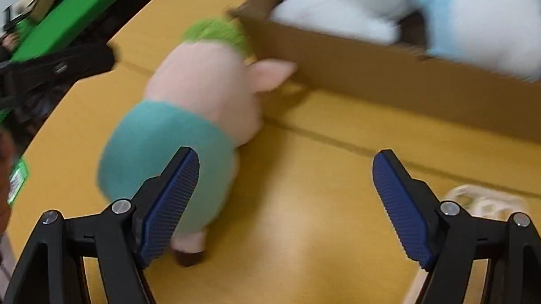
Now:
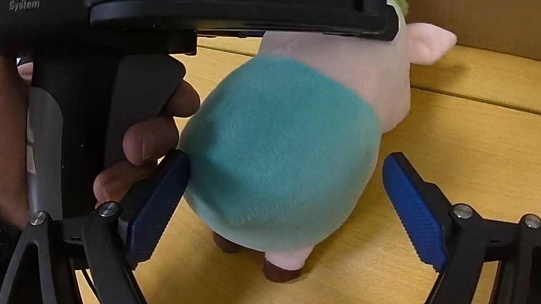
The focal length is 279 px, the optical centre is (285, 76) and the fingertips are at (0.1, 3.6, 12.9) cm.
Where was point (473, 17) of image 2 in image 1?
[323, 71]
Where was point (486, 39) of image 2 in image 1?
[338, 86]
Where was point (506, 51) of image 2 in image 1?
[362, 97]
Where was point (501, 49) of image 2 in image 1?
[357, 95]
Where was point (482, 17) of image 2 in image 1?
[330, 72]
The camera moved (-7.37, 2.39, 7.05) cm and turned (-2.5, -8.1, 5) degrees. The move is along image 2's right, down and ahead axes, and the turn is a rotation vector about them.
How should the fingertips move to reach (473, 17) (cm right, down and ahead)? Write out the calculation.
Match in image 1: (323, 71)
Lens distortion: too large to triangulate
Depth ≈ 17.4 cm
Right of the camera ≈ 14.3 cm
Down from the camera ≈ -4.6 cm
From the fingertips = (right, down, depth) − fingertips = (14.3, -4.6, 17.4) − (0.1, 3.6, 12.9) = (14.2, -8.2, 4.5) cm
Is that point where the fingertips would close? no
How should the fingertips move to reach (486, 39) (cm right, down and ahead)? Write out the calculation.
Match in image 1: (338, 86)
Lens distortion: too large to triangulate
Depth ≈ 18.4 cm
Right of the camera ≈ 16.5 cm
Down from the camera ≈ -3.1 cm
From the fingertips = (right, down, depth) − fingertips = (16.5, -3.1, 18.4) − (0.1, 3.6, 12.9) = (16.4, -6.7, 5.5) cm
Is that point where the fingertips would close? no
